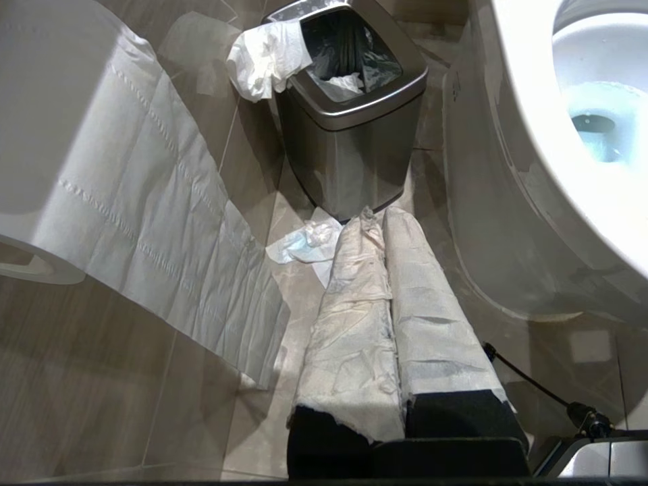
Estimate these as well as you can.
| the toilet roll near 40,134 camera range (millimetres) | 160 |
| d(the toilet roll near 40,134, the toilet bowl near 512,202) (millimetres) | 418 |
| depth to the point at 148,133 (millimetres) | 201 |
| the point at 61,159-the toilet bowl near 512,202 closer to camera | point at 61,159 |
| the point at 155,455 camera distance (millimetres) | 458 |
